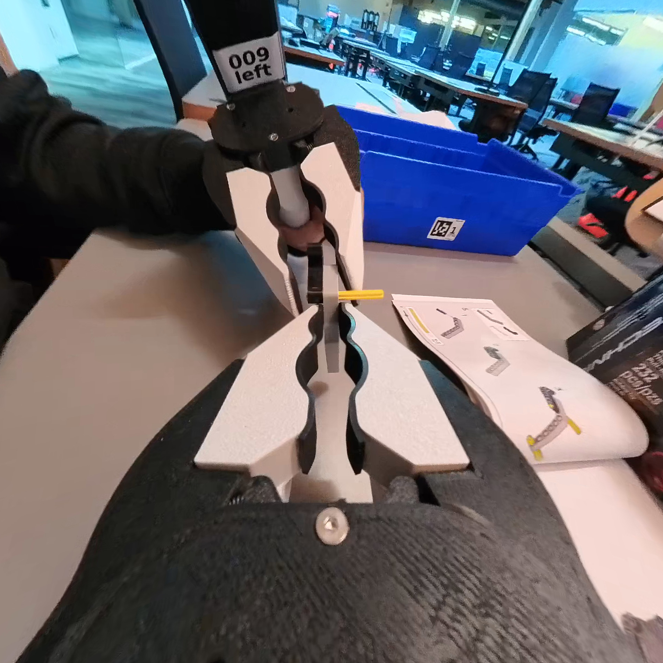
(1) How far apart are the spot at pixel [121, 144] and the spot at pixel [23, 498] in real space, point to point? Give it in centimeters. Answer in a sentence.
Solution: The distance separating the spot at pixel [121, 144] and the spot at pixel [23, 498] is roughly 27.2 centimeters.
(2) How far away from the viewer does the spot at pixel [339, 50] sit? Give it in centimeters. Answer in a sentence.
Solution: Seen from the camera, the spot at pixel [339, 50] lies at a depth of 448.1 centimeters.
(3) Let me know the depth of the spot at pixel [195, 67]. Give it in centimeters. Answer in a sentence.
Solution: The spot at pixel [195, 67] has a depth from the camera of 103.1 centimeters.
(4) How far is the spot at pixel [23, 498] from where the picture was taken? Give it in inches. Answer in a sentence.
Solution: The spot at pixel [23, 498] lies at roughly 5.3 inches from the camera.
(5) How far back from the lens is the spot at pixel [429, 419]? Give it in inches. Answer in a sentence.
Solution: The range from the camera to the spot at pixel [429, 419] is 2.9 inches.
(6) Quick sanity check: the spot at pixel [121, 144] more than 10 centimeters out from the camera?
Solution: yes
